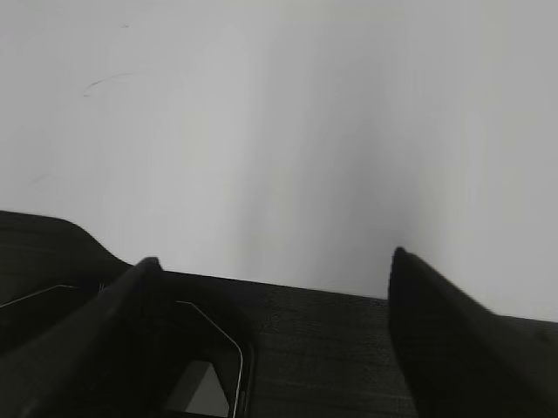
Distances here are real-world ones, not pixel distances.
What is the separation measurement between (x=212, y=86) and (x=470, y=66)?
0.18 m

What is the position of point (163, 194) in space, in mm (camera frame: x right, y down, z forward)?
(-79, 1, 288)

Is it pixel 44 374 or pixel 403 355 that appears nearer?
pixel 44 374

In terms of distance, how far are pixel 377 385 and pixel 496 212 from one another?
2.504 ft

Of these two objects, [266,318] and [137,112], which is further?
[266,318]

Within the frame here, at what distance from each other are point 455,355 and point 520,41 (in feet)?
0.97

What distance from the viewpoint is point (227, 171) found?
291 millimetres

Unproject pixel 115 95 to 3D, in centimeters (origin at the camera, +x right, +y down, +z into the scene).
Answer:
(-11.4, -6.8, 29.7)

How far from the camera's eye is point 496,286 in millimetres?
281

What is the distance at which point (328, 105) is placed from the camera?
11.72 inches

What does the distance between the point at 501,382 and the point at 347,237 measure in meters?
0.22

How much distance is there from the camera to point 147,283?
0.343ft

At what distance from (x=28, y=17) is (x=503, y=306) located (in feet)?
1.25

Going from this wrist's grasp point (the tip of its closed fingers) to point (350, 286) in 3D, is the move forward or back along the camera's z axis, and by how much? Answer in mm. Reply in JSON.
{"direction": "forward", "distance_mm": 159}

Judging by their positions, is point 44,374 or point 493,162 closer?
point 44,374

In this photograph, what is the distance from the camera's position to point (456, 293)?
0.10m

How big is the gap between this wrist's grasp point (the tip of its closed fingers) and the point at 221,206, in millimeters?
171

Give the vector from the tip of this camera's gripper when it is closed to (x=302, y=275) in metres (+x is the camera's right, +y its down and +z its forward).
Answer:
(0.016, 0.029, 0.160)

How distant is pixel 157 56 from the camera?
30.2 centimetres

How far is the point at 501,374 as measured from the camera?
6.7cm

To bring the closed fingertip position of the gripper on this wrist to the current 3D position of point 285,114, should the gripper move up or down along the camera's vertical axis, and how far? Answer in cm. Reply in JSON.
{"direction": "up", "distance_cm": 8.0}

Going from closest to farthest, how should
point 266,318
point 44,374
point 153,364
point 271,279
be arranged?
point 44,374, point 153,364, point 271,279, point 266,318

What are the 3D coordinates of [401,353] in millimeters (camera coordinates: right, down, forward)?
(31, 42, 112)

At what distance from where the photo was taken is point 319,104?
298mm

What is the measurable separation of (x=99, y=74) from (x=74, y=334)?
26.0 centimetres

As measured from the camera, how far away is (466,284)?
281 mm

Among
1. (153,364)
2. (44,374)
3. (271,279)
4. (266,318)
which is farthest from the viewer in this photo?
(266,318)
